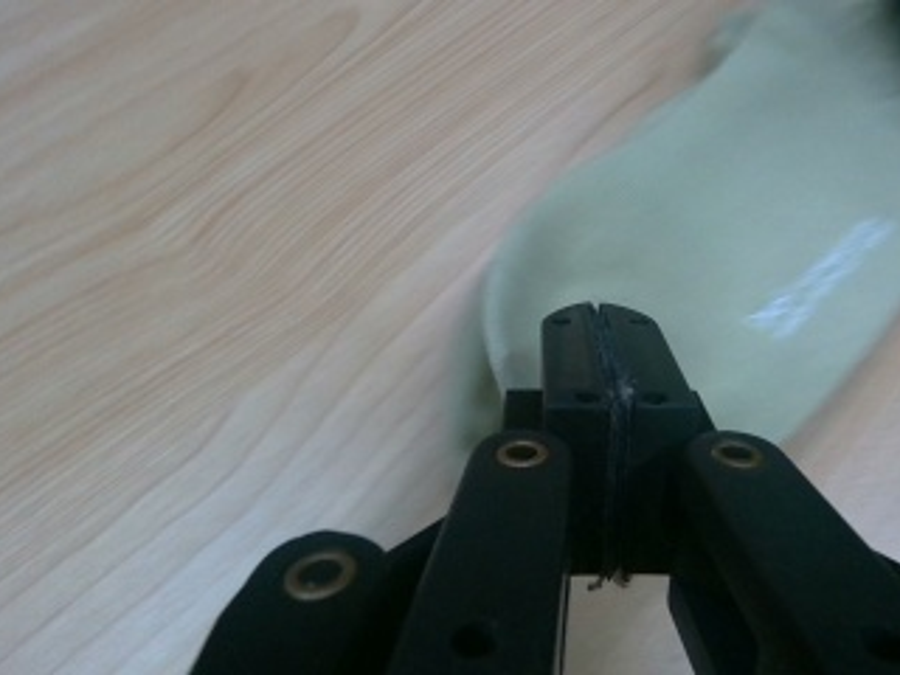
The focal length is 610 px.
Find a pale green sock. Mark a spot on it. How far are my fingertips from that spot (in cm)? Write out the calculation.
Where the fingertips would meet: at (589, 378), depth ≈ 11.4 cm
Pale green sock: at (763, 223), depth ≈ 15.7 cm
Ahead = object depth − fingertip depth = 15.7 − 11.4 = 4.3 cm
Right of the fingertips ≈ 4.9 cm
Down from the fingertips ≈ -3.7 cm
Total distance = √(ahead² + right² + down²) = √(4.3² + 4.9² + (-3.7)²) = 7.5 cm
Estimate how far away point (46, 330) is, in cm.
15.0
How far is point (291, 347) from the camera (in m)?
0.15
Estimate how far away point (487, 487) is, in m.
0.07
